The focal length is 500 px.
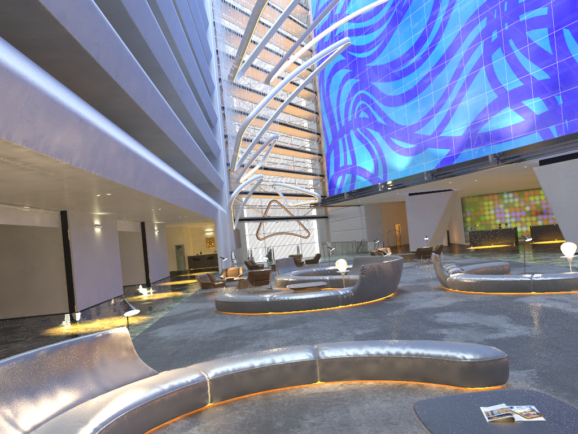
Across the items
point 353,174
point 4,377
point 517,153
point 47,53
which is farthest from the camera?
point 353,174

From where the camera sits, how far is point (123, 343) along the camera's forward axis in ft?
18.7

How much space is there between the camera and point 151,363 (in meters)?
8.20

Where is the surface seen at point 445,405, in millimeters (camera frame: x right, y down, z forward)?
(1251, 1372, 4009)

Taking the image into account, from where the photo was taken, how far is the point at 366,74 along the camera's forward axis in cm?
3556

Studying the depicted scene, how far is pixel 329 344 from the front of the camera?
643cm

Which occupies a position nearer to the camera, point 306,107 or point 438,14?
point 438,14

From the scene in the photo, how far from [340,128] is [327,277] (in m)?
25.7

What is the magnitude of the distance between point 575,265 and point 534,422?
15481mm

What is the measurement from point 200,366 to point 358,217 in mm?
44875

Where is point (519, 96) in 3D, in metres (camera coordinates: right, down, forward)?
(10.57, -6.31, 22.92)

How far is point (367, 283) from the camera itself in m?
12.4

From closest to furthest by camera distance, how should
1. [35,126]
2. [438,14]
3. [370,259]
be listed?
[35,126] → [370,259] → [438,14]

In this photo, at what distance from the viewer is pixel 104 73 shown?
44.6 ft

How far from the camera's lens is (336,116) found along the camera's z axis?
1600 inches

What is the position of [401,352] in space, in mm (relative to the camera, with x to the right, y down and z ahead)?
(1324, 1389, 5883)

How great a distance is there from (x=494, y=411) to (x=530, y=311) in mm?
6580

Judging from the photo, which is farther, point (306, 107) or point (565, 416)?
point (306, 107)

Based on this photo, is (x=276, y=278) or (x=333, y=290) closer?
(x=333, y=290)

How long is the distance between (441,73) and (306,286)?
1898 cm

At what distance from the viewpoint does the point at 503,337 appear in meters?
7.70

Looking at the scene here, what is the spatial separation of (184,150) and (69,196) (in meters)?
9.38

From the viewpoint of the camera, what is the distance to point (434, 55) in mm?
28320
